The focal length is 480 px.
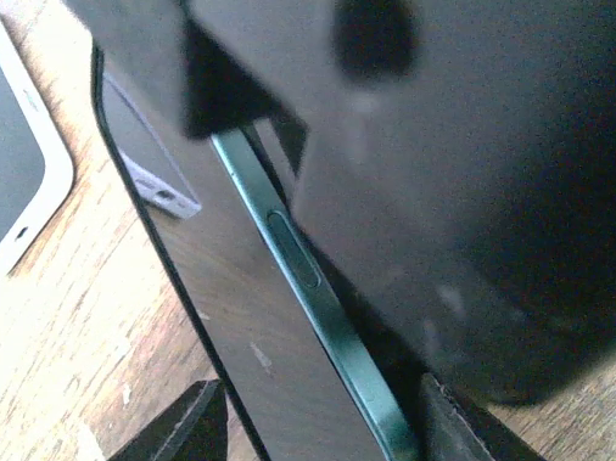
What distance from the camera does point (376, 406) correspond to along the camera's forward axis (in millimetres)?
87

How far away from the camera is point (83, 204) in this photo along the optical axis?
212mm

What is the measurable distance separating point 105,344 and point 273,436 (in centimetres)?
9.5

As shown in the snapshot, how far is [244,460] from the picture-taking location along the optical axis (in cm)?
15.5

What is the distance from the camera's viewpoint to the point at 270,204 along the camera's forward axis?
0.324 feet

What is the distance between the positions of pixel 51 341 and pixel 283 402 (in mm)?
140

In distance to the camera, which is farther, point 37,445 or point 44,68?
point 44,68

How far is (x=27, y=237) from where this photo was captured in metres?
0.218

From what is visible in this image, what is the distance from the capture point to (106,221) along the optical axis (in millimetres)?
203

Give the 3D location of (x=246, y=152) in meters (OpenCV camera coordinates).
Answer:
(-0.013, -0.016, 0.101)

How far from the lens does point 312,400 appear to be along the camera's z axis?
0.104 m

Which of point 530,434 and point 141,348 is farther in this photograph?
point 141,348

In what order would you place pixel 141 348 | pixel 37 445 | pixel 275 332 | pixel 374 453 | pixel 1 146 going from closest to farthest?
pixel 374 453 < pixel 275 332 < pixel 141 348 < pixel 37 445 < pixel 1 146

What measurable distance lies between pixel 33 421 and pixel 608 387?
220 mm

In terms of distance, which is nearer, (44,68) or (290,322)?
(290,322)

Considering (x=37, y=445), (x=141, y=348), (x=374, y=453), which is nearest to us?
(x=374, y=453)

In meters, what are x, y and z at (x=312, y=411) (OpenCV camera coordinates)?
(0.001, 0.040, 0.106)

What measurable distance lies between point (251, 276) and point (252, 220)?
1.7 centimetres

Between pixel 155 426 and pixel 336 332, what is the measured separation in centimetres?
3.7

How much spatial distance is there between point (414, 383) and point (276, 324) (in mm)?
32

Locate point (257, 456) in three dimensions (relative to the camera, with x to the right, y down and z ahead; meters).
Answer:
(-0.016, 0.073, 0.153)

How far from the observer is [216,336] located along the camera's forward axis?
0.148 metres

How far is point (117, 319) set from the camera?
192 mm
